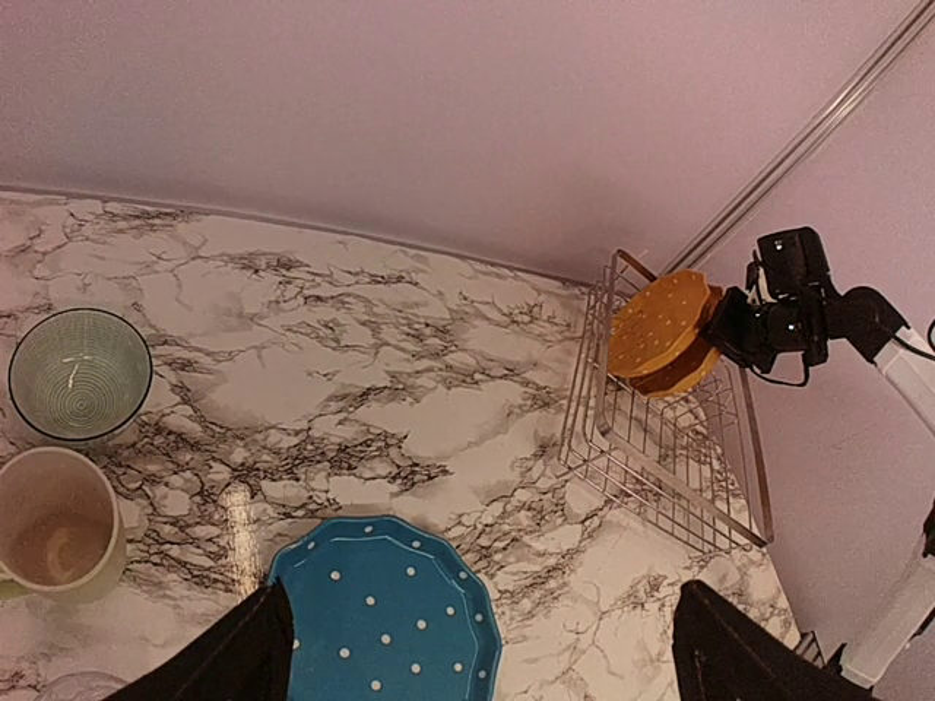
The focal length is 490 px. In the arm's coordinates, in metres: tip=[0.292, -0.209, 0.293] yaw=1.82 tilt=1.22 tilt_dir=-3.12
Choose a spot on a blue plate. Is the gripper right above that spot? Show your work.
Blue plate: at (383, 614)
Going straight down, the gripper lands at: (267, 671)
Offset right in the image ≈ 0.081 m
Offset up in the image ≈ 0.059 m
Image right, in the arm's axes = (cos(yaw), sin(yaw)) = (cos(1.82), sin(1.82)) = (-0.247, 0.969)
Image up, in the arm's axes = (-sin(yaw), cos(yaw)) = (-0.969, -0.247)
Move = offset right · image right + offset up · image up = 0.081 · (-0.247, 0.969) + 0.059 · (-0.969, -0.247) = (-0.077, 0.064) m
New position = tip + move = (0.292, -0.209) + (-0.077, 0.064) = (0.215, -0.145) m
Length of the move = √((-0.077)² + 0.064²) = 0.100 m
Lined up (within 0.02 m)? 0.100 ≥ 0.02, so no
